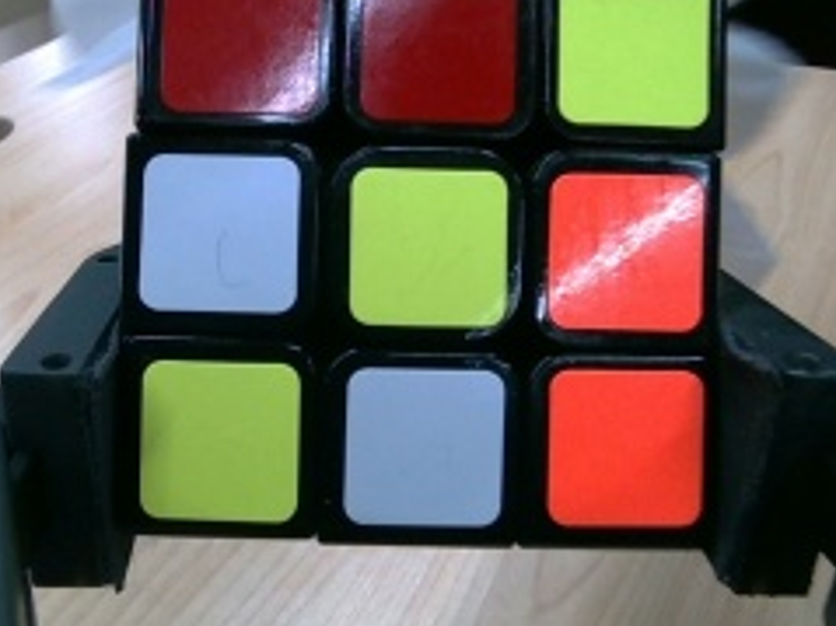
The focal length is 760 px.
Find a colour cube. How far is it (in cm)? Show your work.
Location: (421, 243)
Endpoints: (123, 234), (714, 256)
Size in pixels = sqrt((714 - 123)^2 + (256 - 234)^2) = 591 px
Real size: about 6.2 cm
Depth = focal length * real size / size in pixels = 760 * 6.2 / 591 = 8.0 cm
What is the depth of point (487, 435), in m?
0.079
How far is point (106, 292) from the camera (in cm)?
9.1
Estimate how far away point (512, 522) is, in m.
0.079
